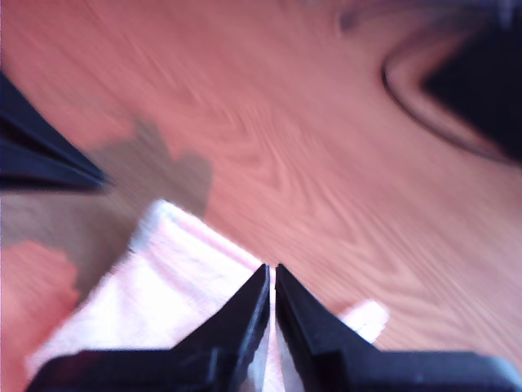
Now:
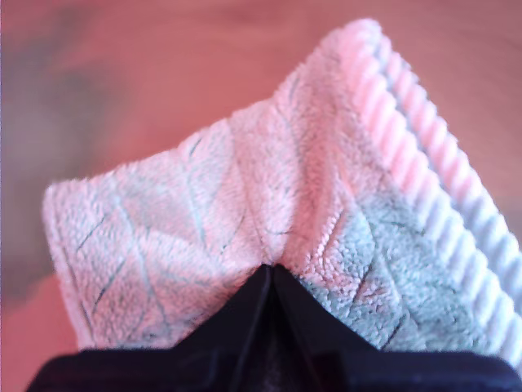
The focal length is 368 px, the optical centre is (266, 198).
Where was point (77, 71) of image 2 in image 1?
[198, 184]
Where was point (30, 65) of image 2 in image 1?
[169, 177]
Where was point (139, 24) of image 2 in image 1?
[233, 166]
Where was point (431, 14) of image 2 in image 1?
[371, 182]
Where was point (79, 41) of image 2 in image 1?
[199, 169]
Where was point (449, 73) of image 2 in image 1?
[380, 208]
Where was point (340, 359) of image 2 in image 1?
on the gripper
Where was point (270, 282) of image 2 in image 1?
on the gripper
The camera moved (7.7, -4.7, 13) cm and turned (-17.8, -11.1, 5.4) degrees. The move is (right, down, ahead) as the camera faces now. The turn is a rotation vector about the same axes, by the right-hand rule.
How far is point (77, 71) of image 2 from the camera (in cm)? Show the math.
Match in image 1: (198, 184)
Lens distortion: small
Without the rotation = (198, 184) rotated by (17.8, 11.1, -5.4) degrees = (262, 69)
Parallax in x = 262 - 77 = 185 px
Pixels from centre = 262 - 266 = -4 px
Depth = (focal length * move right - pixels from centre * move ahead) / parallax = (368 * 7.7 - (-4) * 13) / 185 = (2833.6 - (-52)) / 185 = 2885.6 / 185 = 15.6 cm
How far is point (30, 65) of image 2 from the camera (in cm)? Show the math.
Match in image 1: (169, 177)
Lens distortion: small
Without the rotation = (169, 177) rotated by (17.8, 11.1, -5.4) degrees = (232, 65)
Parallax in x = 232 - 30 = 202 px
Pixels from centre = 232 - 266 = -34 px
Depth = (focal length * move right - pixels from centre * move ahead) / parallax = (368 * 7.7 - (-34) * 13) / 202 = (2833.6 - (-442)) / 202 = 3275.6 / 202 = 16.2 cm
